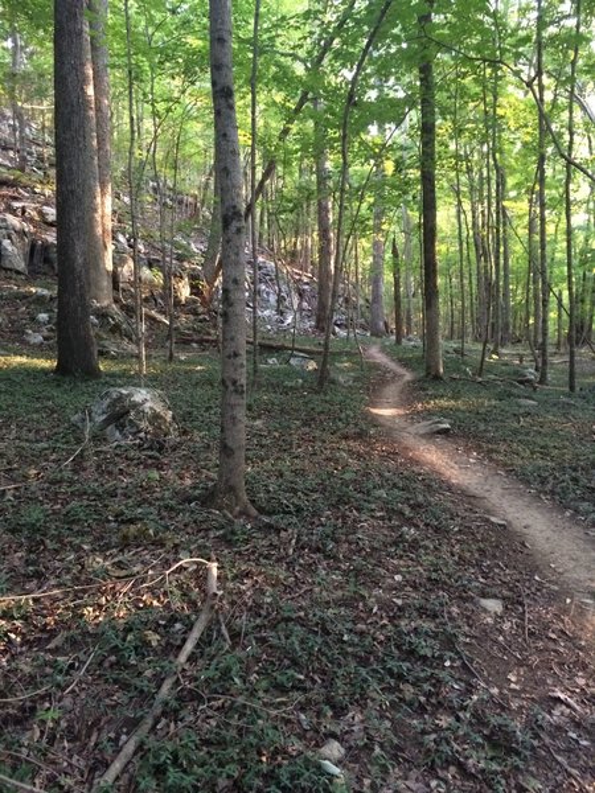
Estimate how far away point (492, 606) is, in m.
4.332
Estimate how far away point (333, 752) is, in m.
2.775
